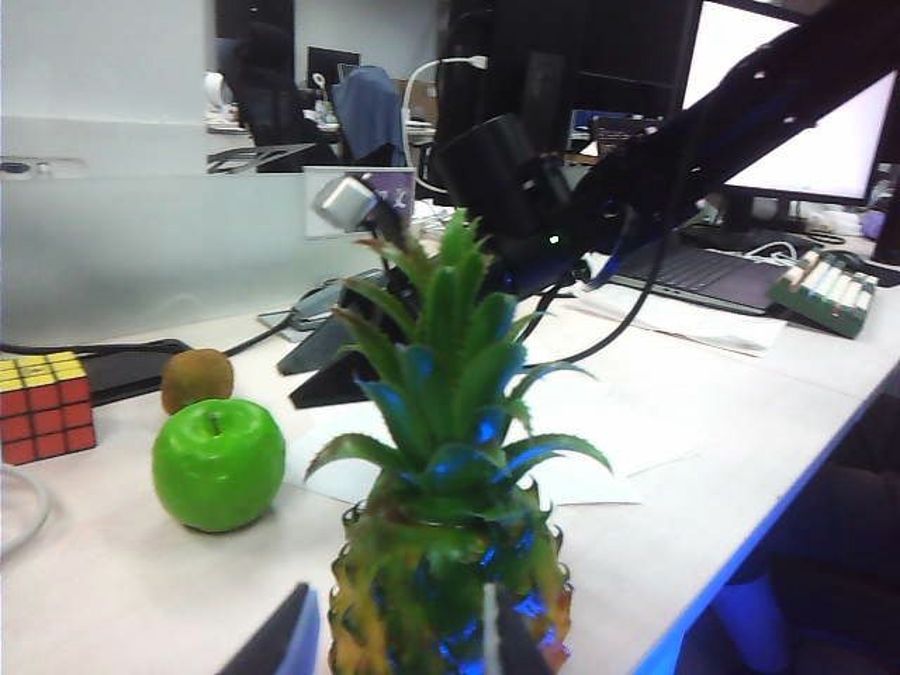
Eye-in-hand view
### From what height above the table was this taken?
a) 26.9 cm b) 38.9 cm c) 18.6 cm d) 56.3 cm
a

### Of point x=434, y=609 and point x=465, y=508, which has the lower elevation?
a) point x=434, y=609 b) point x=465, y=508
a

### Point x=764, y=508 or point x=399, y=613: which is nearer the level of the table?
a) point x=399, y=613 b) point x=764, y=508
b

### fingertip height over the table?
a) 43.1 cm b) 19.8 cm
b

